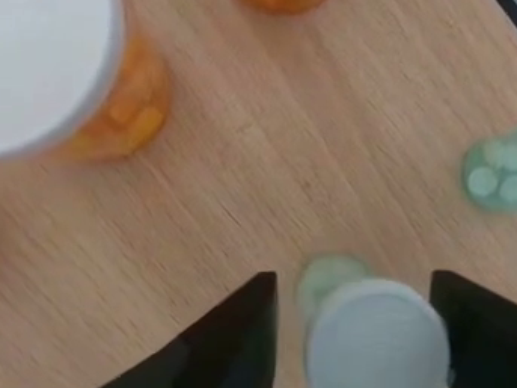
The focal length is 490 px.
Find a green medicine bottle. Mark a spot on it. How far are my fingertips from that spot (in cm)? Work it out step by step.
Where the fingertips would meet: pixel (362, 294), depth ~ 10.9 cm
Green medicine bottle: pixel (374, 351), depth ~ 8.4 cm
Ahead = object depth - fingertip depth = 8.4 - 10.9 = -2.5 cm
Right of the fingertips ~ 0.0 cm
Down from the fingertips ~ 0.5 cm
Straight-line distance = sqrt(ahead**2 + right**2 + down**2) = sqrt((-2.5)**2 + 0.0**2 + 0.5**2) = 2.5 cm
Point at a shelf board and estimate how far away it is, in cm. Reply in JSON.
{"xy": [285, 169], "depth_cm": 14.4}
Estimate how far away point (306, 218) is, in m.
0.145
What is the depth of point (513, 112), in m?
0.147
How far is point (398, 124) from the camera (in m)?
0.145
